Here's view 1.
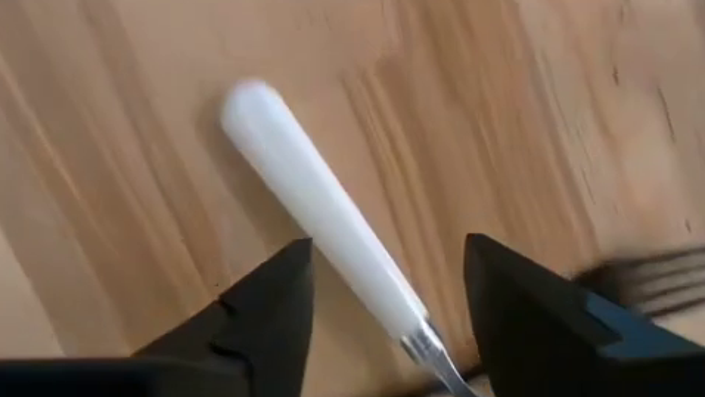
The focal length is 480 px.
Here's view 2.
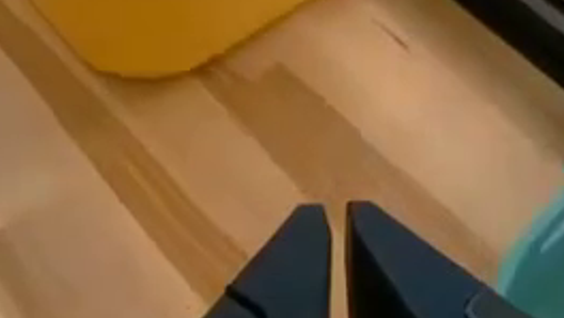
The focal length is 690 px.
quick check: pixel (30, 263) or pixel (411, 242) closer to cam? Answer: pixel (411, 242)
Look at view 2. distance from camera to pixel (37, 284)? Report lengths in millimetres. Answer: 188 mm
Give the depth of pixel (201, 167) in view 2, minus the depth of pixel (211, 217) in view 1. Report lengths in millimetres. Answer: 73 mm
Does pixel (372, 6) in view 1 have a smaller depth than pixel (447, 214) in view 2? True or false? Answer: true
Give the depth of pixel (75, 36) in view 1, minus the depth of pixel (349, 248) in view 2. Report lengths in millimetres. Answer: 36 mm
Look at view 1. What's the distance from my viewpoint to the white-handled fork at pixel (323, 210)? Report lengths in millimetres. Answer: 136 mm
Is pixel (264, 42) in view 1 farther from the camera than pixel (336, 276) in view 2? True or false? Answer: false
